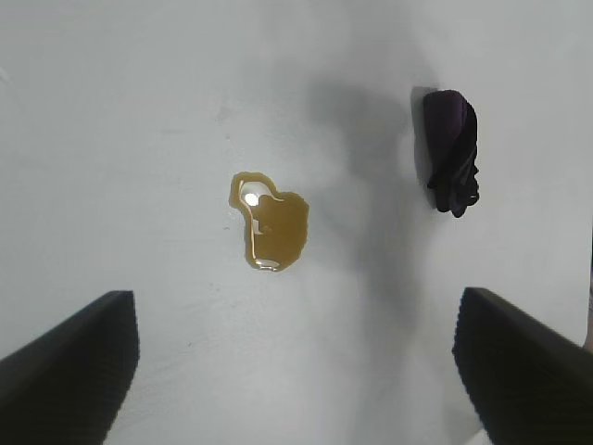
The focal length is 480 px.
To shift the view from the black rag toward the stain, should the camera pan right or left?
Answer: left
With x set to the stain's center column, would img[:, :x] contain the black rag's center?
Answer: no
